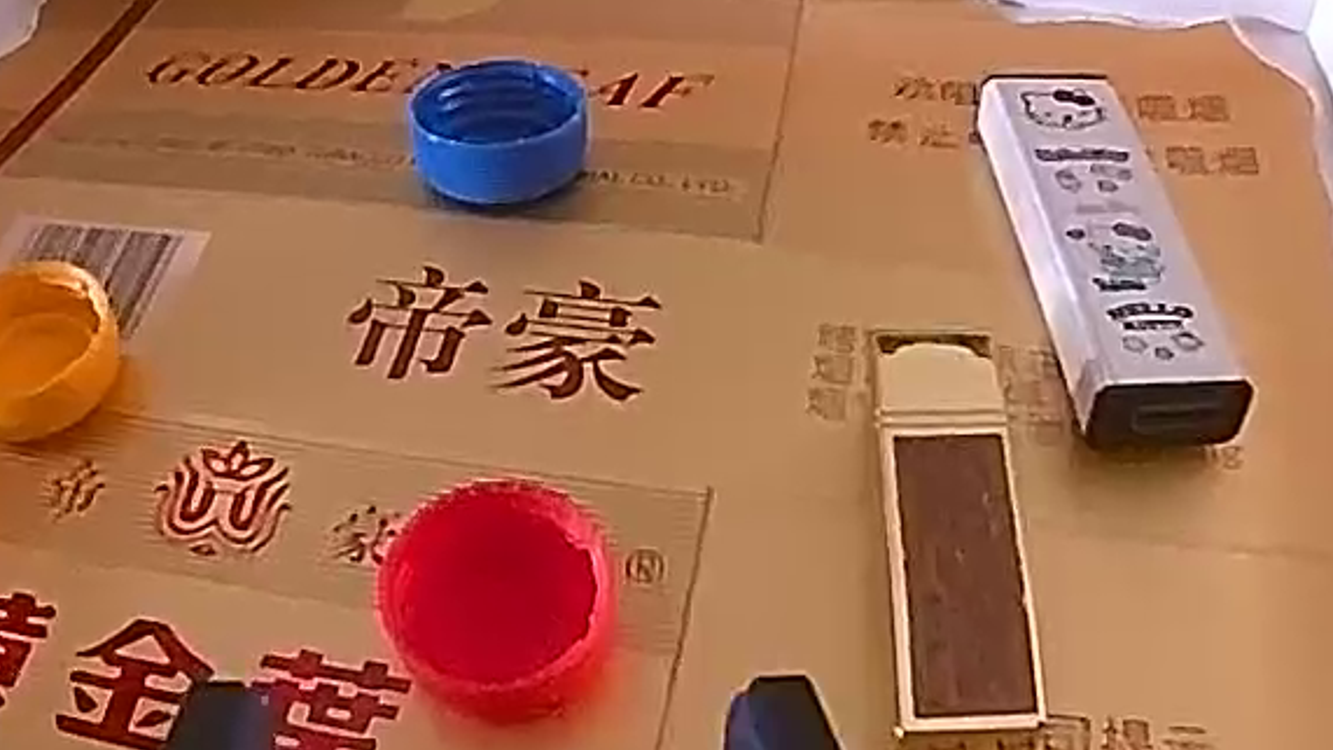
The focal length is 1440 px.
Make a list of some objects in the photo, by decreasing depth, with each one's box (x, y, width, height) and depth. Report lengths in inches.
- blue bottle cap: [409, 58, 179, 150], 9.7 in
- red bottle cap: [376, 479, 240, 243], 7.4 in

